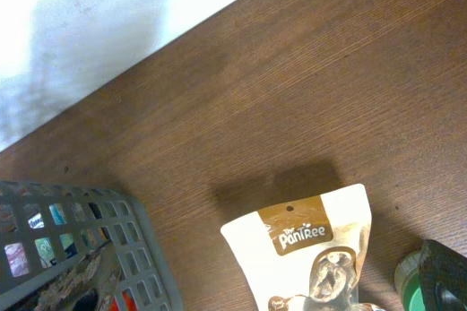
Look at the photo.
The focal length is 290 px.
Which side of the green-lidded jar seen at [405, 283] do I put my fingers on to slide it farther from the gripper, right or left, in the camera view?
Left
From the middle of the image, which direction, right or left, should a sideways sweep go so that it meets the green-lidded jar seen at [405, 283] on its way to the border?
Right
